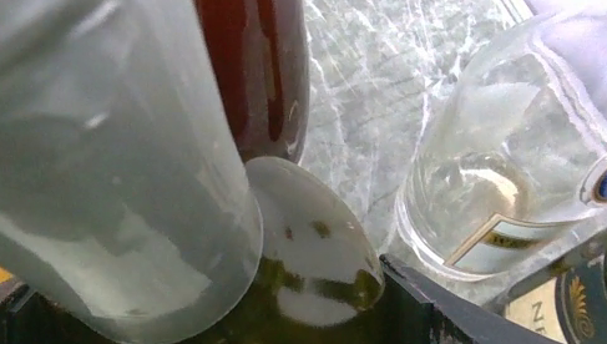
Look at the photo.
Is point <463, 176> further back in the scene than point <359, 332>?
Answer: Yes.
In terms of distance to the camera, which is greater: point <173, 124> or point <554, 125>?
Answer: point <554, 125>
How far do you reckon point <473, 44> is from point <359, 332>, in mm? Number only.
Answer: 371
Between point <236, 198> and point <473, 44>, which is further from where the shot was taken?
Answer: point <473, 44>
